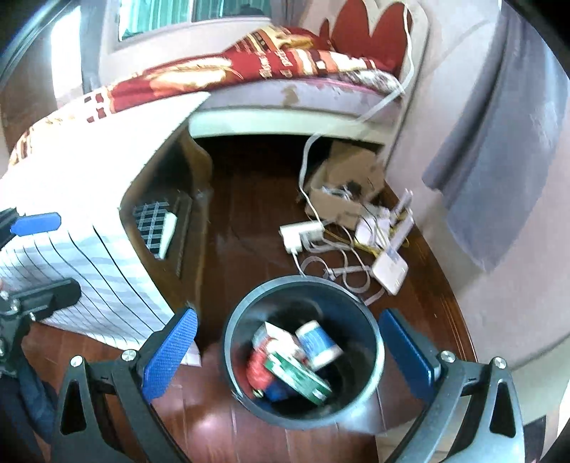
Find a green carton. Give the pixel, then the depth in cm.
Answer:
[299, 378], 33.8 cm

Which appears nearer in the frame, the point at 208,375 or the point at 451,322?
the point at 208,375

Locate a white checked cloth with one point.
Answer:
(89, 199)

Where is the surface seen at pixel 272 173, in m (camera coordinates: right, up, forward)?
(-0.068, 0.333, 0.980)

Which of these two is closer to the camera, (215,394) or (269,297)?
(269,297)

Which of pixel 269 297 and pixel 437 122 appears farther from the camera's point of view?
pixel 437 122

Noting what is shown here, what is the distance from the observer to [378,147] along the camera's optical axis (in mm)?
825

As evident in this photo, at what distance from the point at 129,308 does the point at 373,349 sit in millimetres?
409

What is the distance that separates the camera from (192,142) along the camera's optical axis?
0.568m

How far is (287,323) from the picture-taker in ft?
1.494

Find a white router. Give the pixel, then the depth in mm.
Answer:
(390, 269), 639 mm

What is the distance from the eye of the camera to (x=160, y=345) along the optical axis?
0.072 meters

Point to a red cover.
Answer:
[267, 64]

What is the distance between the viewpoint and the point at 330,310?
398 mm

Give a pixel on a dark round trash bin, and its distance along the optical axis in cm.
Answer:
[235,378], 24.8 cm

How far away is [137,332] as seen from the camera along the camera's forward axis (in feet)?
1.242

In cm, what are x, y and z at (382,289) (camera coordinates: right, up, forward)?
(29.7, -13.9, 63.1)

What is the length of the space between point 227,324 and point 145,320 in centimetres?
18.7

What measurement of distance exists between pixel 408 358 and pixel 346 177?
3.019 ft

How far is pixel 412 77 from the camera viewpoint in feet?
1.748

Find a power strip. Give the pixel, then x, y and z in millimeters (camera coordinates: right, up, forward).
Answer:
[301, 233], at (44, 36, 682)

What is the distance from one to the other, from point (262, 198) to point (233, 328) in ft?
2.126

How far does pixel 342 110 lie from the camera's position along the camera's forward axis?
65.1 cm
